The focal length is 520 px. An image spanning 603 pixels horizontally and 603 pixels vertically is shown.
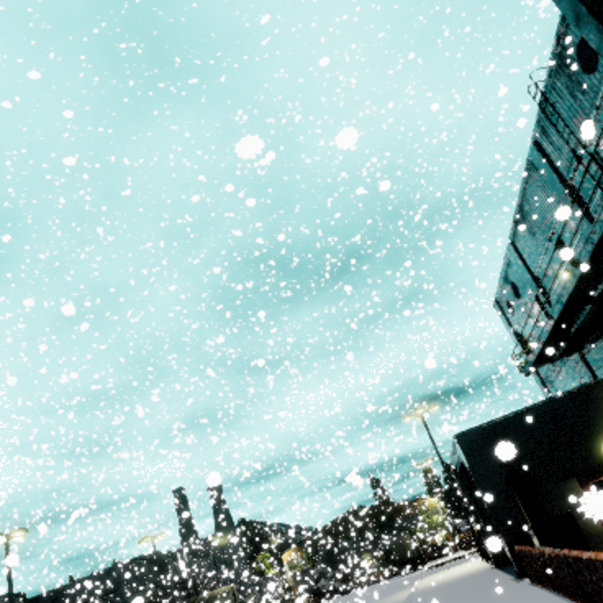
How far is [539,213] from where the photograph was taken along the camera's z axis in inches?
983

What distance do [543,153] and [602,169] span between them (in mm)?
10314

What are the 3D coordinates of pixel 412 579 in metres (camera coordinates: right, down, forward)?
(9.64, 24.49, 44.01)

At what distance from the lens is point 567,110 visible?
19.6 metres

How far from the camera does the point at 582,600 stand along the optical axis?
9353 millimetres

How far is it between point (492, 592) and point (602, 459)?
5723 millimetres

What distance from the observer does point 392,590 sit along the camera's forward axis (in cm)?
3815

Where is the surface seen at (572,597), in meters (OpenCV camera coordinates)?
(5.41, 5.95, 10.06)

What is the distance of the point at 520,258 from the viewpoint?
29010 millimetres

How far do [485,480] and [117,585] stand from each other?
46.2 m

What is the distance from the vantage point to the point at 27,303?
8029mm

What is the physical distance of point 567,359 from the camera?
28.4 meters

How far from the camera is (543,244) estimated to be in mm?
25921

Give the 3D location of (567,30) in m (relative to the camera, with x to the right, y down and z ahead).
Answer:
(8.58, -8.61, 17.88)

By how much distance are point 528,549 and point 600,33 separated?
13059 mm

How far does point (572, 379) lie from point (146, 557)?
1950 inches

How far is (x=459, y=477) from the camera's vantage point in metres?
25.0

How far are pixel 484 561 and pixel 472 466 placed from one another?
1648 cm
